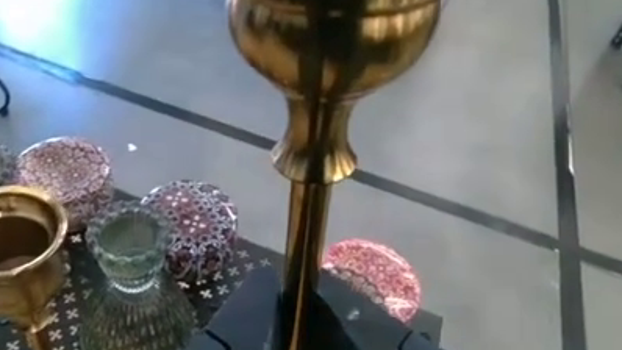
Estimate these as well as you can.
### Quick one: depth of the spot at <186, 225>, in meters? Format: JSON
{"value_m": 0.29}

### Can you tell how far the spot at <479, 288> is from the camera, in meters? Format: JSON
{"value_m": 1.70}

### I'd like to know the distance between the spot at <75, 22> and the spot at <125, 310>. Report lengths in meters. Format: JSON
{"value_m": 2.68}

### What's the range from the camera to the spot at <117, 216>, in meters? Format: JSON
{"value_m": 0.23}

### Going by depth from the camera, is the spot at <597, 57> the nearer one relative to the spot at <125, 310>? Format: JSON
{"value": false}

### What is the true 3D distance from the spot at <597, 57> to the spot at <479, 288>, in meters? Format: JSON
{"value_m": 2.16}

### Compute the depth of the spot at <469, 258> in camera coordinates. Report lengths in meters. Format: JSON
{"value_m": 1.79}

